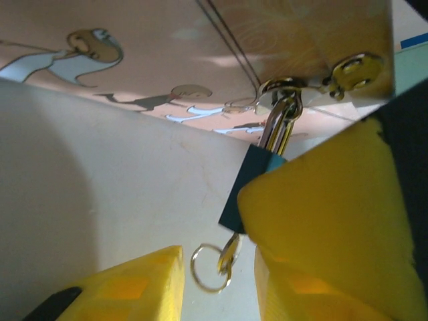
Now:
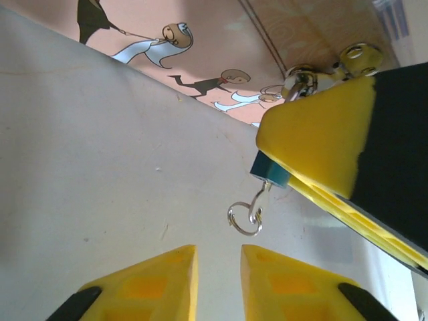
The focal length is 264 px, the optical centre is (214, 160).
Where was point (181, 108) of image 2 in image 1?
[121, 122]
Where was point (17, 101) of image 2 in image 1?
out of view
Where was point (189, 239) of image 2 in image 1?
hidden
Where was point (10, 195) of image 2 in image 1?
out of view
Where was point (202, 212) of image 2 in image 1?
hidden
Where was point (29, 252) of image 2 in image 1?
out of view
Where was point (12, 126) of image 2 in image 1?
out of view
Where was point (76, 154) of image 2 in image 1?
out of view
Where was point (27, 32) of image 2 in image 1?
out of view
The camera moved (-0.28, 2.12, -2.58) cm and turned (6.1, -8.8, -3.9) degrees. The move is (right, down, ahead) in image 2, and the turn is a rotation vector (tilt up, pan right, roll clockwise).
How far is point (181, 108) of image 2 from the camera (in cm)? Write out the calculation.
Same point in image 1: (121, 122)
Lens distortion: small
With the camera's turn undone = (121, 122) rotated by (-6.1, 8.8, 3.9) degrees = (167, 147)
Shift in y = 147 − 108 = 39 px
Pixels from centre = 147 − 160 = -13 px
Depth = (focal length × move down − pixels from centre × move ahead) / shift = (264 × 2.12 − (-13) × (-2.58)) / 39 = (559.68 − 33.54) / 39 = 526.14 / 39 = 13.5 cm
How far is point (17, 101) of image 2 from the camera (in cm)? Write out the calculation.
Same point in image 1: out of view, so can't triangulate
Depth by eye ≈ 8.2 cm
